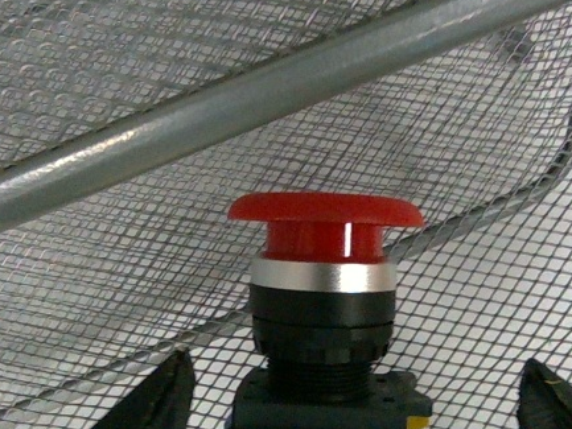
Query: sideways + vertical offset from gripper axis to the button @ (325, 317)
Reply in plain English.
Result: I'd say 0cm left and 1cm up.
